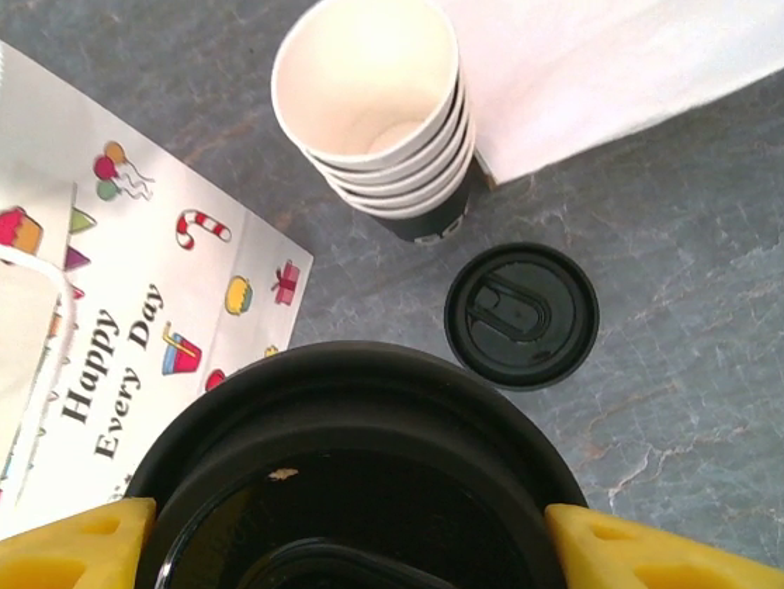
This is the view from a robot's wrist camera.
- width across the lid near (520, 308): 8.6 cm
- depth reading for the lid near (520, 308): 31.8 cm
